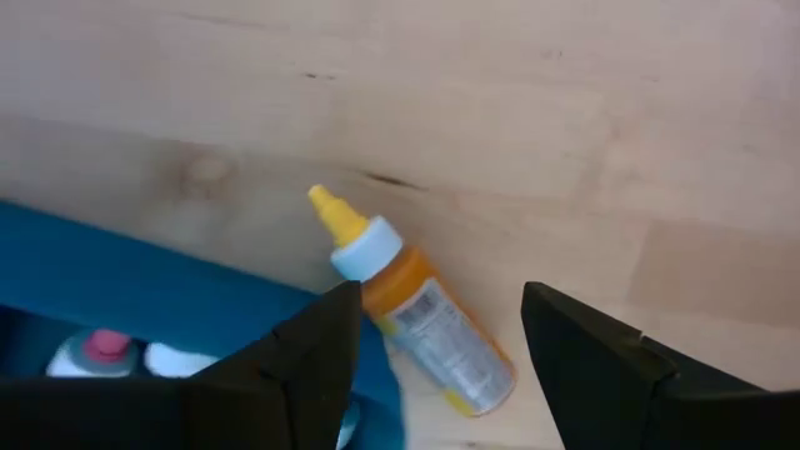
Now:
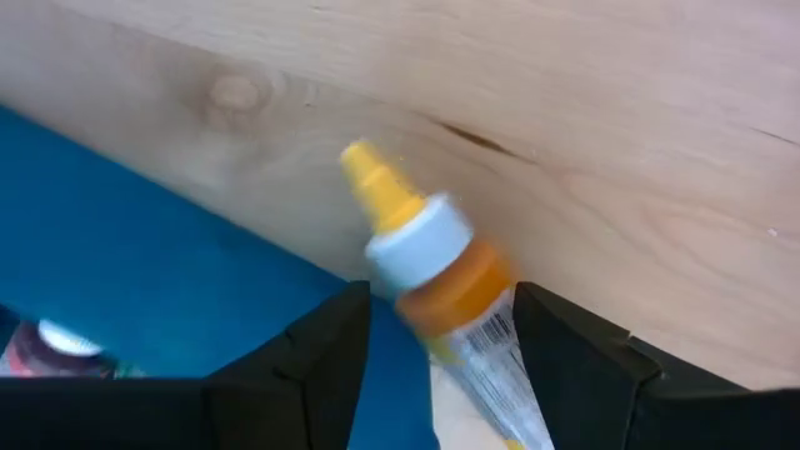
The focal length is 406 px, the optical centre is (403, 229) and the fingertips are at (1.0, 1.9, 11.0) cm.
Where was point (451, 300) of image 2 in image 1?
[391, 288]
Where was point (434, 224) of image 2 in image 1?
[376, 236]
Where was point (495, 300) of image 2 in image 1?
[422, 285]
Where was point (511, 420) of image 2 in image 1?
[442, 373]
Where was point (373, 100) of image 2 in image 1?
[313, 162]
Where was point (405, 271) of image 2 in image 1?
[358, 271]
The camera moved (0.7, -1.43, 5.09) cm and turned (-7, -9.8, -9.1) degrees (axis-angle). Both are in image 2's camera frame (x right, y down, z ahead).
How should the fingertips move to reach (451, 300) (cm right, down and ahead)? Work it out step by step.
Match in image 1: (391, 288)
Lens distortion: small
With the camera's turn undone = (391, 288) rotated by (7, 9.8, 9.1) degrees = (455, 241)
Shift in y = 241 - 300 = -59 px
Pixels from centre = 241 - 229 = 12 px
Depth = (focal length * move down - pixels from centre * move ahead) / shift = (406 * (-1.43) - 12 * 5.09) / (-59) = (-580.58 - 61.08) / (-59) = -641.66 / (-59) = 10.9 cm
Right of the camera = (x - centre x) * depth / focal length = (451 - 403) * 10.9 / 406 = 1.3 cm
Down from the camera = (y - centre y) * depth / focal length = (300 - 229) * 10.9 / 406 = 1.9 cm
Offset = (right, down, depth) - fingertips = (1.3, 1.9, 10.9) - (1.0, 1.9, 11.0) = (0.3, 0.0, -0.1) cm
If I closed now, would that point be between the fingertips? yes
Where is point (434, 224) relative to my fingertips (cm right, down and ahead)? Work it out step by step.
Match in image 1: (376, 236)
Lens distortion: small
With the camera's turn undone = (376, 236) rotated by (7, 9.8, 9.1) degrees = (449, 187)
Shift in y = 187 - 224 = -37 px
Pixels from centre = 187 - 229 = -42 px
Depth = (focal length * move down - pixels from centre * move ahead) / shift = (406 * (-1.43) - (-42) * 5.09) / (-37) = (-580.58 - (-213.78)) / (-37) = -366.8 / (-37) = 9.9 cm
Right of the camera = (x - centre x) * depth / focal length = (434 - 403) * 9.9 / 406 = 0.8 cm
Down from the camera = (y - centre y) * depth / focal length = (224 - 229) * 9.9 / 406 = -0.1 cm
Offset = (right, down, depth) - fingertips = (0.8, -0.1, 9.9) - (1.0, 1.9, 11.0) = (-0.2, -2.0, -1.1) cm
If I closed now, would that point be between the fingertips? no
